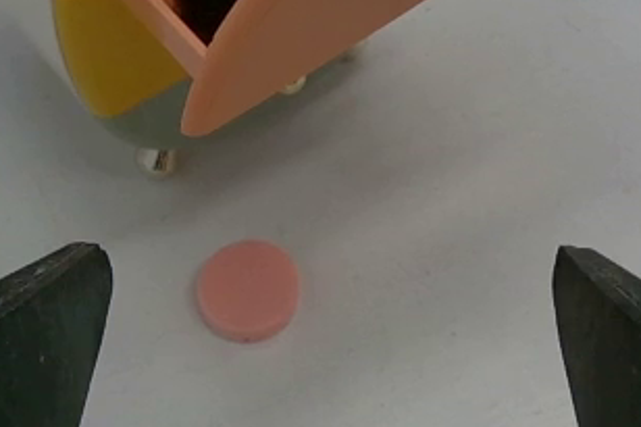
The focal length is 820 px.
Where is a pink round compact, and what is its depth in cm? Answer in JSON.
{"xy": [248, 290], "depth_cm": 44.3}
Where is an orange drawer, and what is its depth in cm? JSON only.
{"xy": [309, 40], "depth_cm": 32.1}
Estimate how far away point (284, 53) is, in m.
0.316
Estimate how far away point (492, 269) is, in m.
0.475
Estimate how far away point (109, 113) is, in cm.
40.3
